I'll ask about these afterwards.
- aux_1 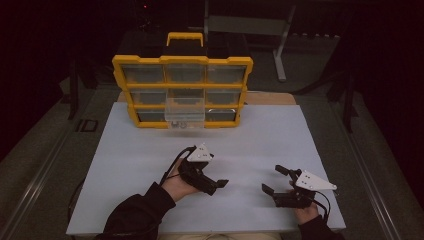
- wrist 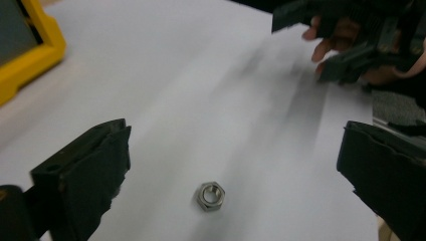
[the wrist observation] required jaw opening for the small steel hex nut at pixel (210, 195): 2.4 cm.
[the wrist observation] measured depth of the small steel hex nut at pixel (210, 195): 18.6 cm.
